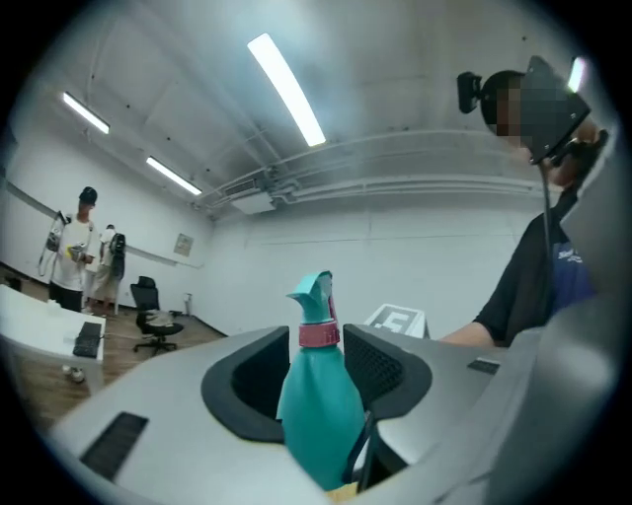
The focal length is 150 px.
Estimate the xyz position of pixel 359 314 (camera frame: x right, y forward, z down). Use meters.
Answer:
(0.667, 2.193, 1.033)

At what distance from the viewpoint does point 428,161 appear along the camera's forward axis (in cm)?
235.9

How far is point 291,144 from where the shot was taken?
8.170 feet

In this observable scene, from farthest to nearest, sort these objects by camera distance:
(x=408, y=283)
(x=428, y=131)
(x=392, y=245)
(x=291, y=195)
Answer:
1. (x=291, y=195)
2. (x=392, y=245)
3. (x=408, y=283)
4. (x=428, y=131)

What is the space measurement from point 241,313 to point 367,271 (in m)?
2.85

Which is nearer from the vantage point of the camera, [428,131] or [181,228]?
[428,131]

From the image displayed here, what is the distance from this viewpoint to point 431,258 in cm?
204.5

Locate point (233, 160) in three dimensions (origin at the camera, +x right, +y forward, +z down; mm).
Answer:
(-1868, 2769, -1978)

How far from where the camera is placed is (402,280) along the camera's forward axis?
2119mm

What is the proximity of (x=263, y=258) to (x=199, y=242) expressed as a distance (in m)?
2.81

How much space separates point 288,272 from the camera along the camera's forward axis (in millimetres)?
2893

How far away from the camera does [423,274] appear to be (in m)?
2.03

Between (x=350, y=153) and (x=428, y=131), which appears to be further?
(x=350, y=153)

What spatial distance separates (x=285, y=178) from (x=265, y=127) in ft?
3.48

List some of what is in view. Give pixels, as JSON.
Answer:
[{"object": "pink collar", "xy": [319, 336]}]

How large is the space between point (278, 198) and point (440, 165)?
3484mm

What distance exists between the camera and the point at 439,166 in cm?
224.3

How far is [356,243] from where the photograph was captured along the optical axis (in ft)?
8.48
